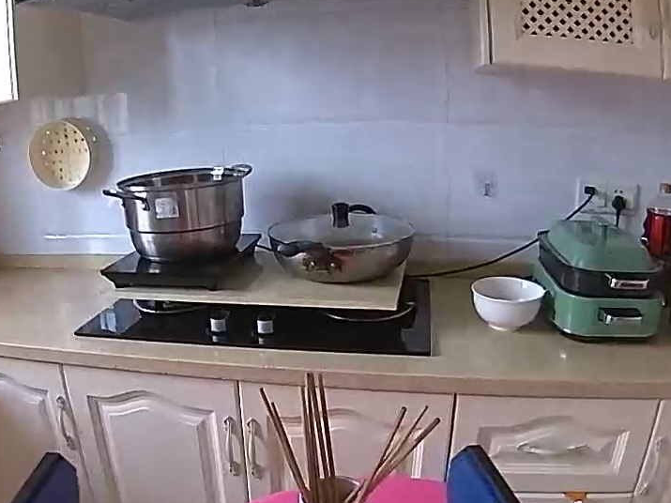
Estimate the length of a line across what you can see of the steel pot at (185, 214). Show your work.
True size ≈ 26.9 cm
Opposite edges: (124, 219), (244, 213)
Size in the image = √((244 - 124)² + (219 - 213)²) = 120 px
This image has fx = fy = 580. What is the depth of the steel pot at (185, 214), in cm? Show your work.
Depth = focal length × true size / size in the image = 580 × 26.9 / 120 = 130.0 cm
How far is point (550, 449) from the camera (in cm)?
96.1
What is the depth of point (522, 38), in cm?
95.7
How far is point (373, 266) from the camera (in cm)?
116.3
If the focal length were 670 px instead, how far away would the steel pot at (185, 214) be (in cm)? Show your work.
Depth = focal length × true size / size in the image = 670 × 26.9 / 120 = 150.2 cm
